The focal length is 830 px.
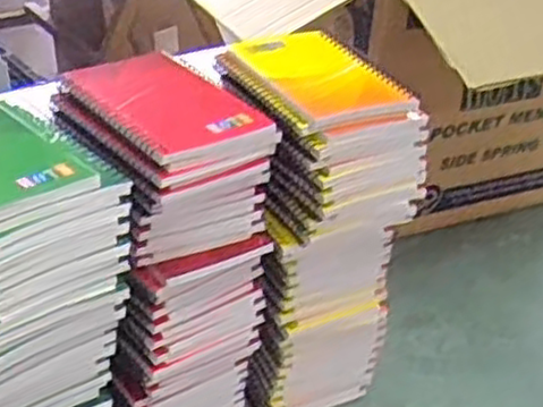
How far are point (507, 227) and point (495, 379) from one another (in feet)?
0.859

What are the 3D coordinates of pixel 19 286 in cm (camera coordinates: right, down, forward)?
(-12.9, 4.2, 42.5)

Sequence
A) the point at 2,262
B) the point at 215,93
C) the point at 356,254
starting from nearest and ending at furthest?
the point at 2,262
the point at 215,93
the point at 356,254

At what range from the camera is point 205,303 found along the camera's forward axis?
556mm

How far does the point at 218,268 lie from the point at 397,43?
1.153ft

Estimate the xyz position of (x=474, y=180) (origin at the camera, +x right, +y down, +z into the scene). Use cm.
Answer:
(22.9, -2.6, 93.5)

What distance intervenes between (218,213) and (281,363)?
16.1 cm

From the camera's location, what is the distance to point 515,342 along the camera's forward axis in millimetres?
789

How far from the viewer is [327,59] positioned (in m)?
0.581

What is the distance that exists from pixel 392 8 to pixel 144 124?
1.176 ft

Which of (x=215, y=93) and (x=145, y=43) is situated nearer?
(x=215, y=93)

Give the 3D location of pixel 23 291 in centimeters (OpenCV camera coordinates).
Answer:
(-12.9, 4.6, 42.9)

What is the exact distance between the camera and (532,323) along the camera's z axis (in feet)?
2.664

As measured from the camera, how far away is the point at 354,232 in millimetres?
599

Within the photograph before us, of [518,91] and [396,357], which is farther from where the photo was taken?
[518,91]

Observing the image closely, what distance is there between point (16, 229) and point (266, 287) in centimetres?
22.9

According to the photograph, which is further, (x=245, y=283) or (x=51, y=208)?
(x=245, y=283)

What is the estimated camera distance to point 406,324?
31.09 inches

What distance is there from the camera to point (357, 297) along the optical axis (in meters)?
0.645

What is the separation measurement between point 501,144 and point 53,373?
606 millimetres

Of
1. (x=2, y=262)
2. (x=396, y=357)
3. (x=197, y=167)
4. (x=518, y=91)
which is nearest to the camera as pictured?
(x=2, y=262)

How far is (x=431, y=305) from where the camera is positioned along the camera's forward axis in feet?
2.671

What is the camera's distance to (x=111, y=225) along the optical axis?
456 millimetres
